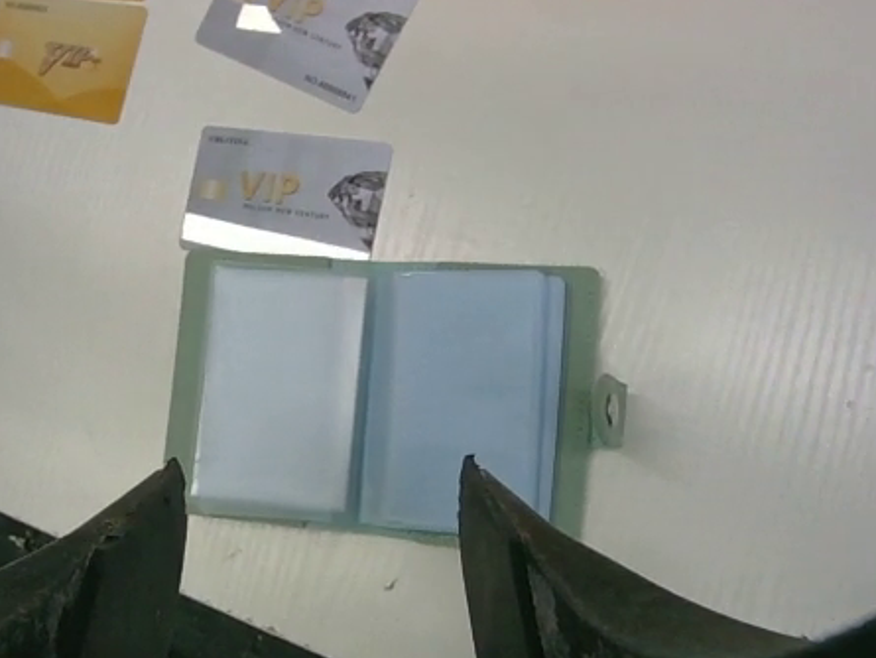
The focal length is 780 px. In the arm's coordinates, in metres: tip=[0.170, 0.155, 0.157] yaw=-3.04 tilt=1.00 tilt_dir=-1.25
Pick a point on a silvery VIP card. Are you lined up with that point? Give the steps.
Silvery VIP card: pixel (300, 14)
Where the gripper would land if lowered vertically: (463, 475)
Offset right in the picture ~ -0.062 m
Offset up in the picture ~ 0.188 m
Picture right, in the arm's axes = (cos(yaw), sin(yaw)) = (cos(-3.04), sin(-3.04)) = (-0.995, -0.101)
Picture up, in the arm's axes = (-sin(yaw), cos(yaw)) = (0.101, -0.995)
Move = offset right * picture right + offset up * picture up = -0.062 * (-0.995, -0.101) + 0.188 * (0.101, -0.995) = (0.081, -0.181) m
Target = tip + move = (0.170, 0.155) + (0.081, -0.181) = (0.251, -0.026) m
Distance to move = sqrt(0.081**2 + (-0.181)**2) = 0.198 m
Lined up (within 0.02 m)? 0.198 >= 0.02, so no
